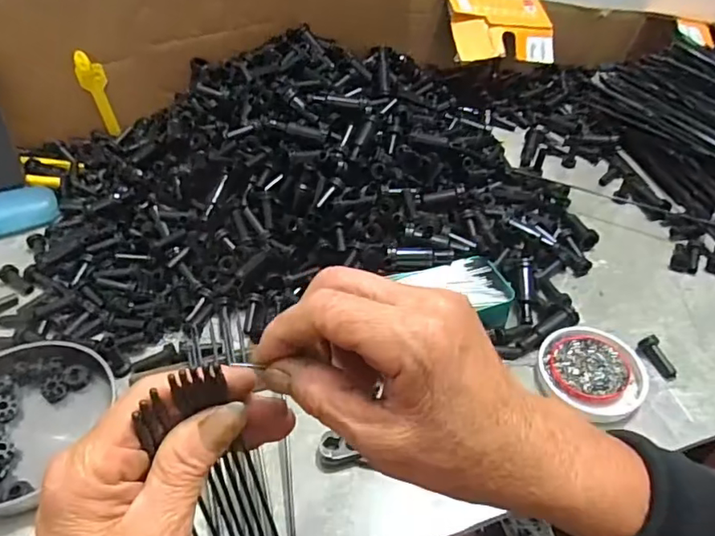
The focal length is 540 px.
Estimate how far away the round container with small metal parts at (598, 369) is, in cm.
47.6
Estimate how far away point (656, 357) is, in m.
0.48
